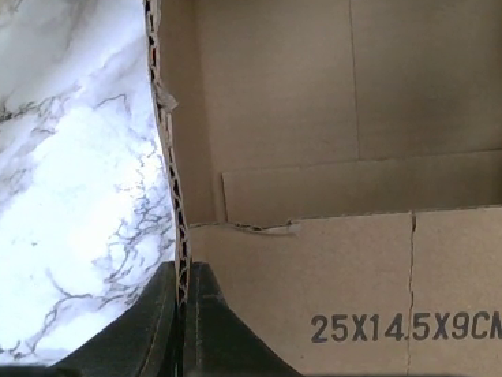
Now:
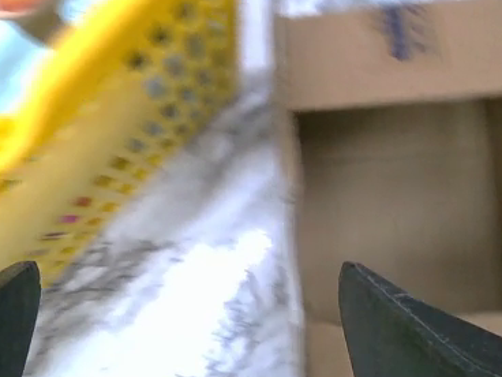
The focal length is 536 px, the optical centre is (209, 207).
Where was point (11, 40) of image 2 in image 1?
out of view
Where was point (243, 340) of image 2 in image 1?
[152, 239]
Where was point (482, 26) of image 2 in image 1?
out of view
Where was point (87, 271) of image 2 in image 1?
out of view
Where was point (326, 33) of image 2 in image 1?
out of view
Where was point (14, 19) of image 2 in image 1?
out of view
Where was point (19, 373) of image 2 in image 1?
on the gripper
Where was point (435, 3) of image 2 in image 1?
out of view
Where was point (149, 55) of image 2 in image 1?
out of view
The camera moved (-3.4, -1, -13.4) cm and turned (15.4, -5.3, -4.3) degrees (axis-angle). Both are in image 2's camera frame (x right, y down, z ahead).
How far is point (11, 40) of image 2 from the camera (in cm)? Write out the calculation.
In image 1: out of view, so can't triangulate
Estimated depth ≈ 25.6 cm
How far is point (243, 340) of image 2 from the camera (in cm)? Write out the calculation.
In image 1: (152, 239)
Lens distortion: small
Corrected for the turn = (152, 239) rotated by (-15.4, 5.3, 4.3) degrees = (192, 386)
Parallax in x = 192 - 243 = -51 px
Pixels from centre = 192 - 209 = -17 px
Depth = (focal length · move right - pixels from centre · move ahead) / parallax = (536 · (-3.4) - (-17) · (-13.4)) / (-51) = (-1822.4 - 227.8) / (-51) = -2050.2 / (-51) = 40.2 cm
